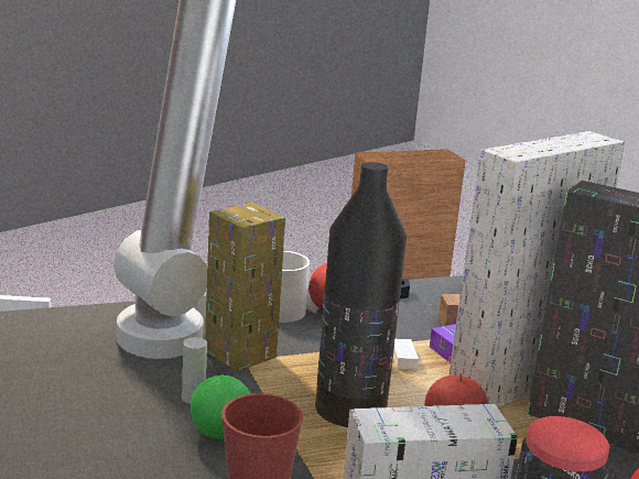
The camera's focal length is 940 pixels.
Measured from the camera, the cylinder seen at (193, 366) is 1.12 m away.
The box seen at (244, 284) and the cylinder seen at (193, 366) sit about 0.12 m from each other.
In terms of distance to the camera, between point (152, 275) and point (293, 420) the larger belongs to point (152, 275).
Comparing point (216, 383) with point (174, 306), the nearer to the camera is point (216, 383).
Checking point (315, 308) against the box seen at (244, 284), the one with less depth is the box seen at (244, 284).
Taking depth into account, point (152, 275) and the ball seen at (214, 402) are 0.22 m apart.
From the lens, the ball seen at (214, 402) is about 1.04 m away.
Measured from the camera, point (184, 422) is 1.10 m away.
